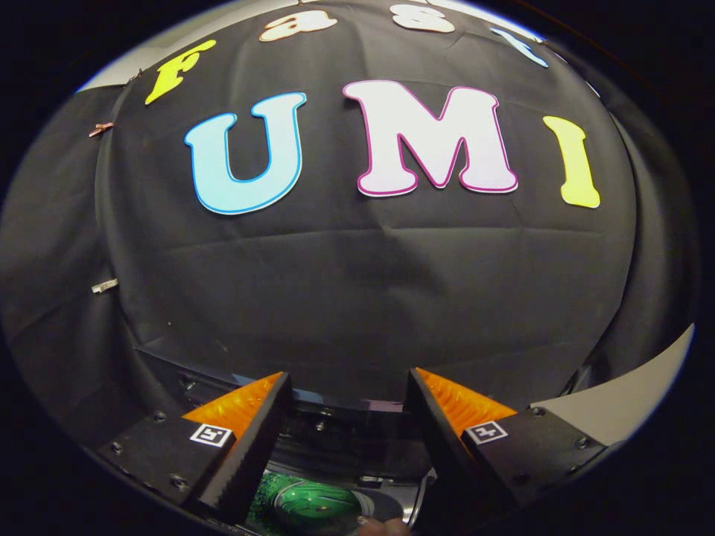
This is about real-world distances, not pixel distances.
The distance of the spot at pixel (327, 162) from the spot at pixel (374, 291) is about 312 millimetres.
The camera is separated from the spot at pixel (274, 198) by 459 millimetres.
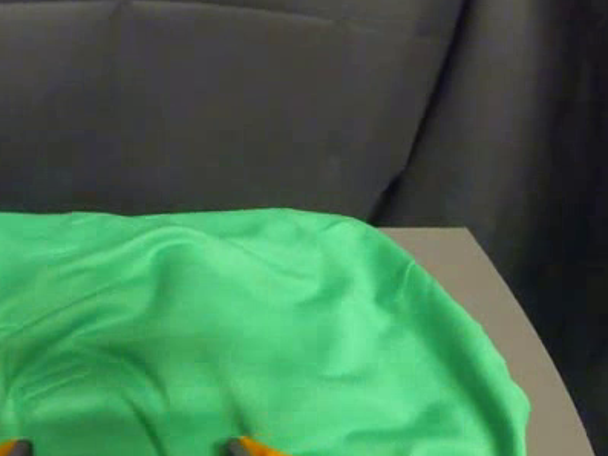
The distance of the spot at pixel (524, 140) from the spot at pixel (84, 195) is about 665 millimetres.
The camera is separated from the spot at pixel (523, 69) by 663 millimetres.
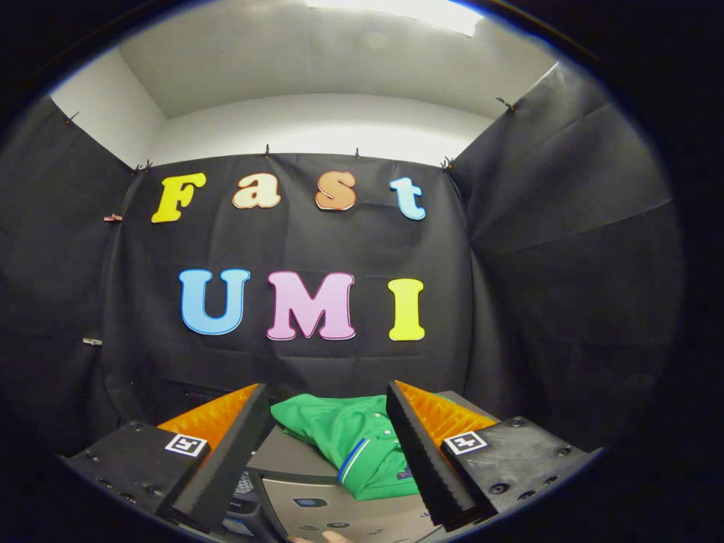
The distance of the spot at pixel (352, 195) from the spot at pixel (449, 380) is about 1064 millimetres.
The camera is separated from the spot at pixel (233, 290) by 891 millimetres.
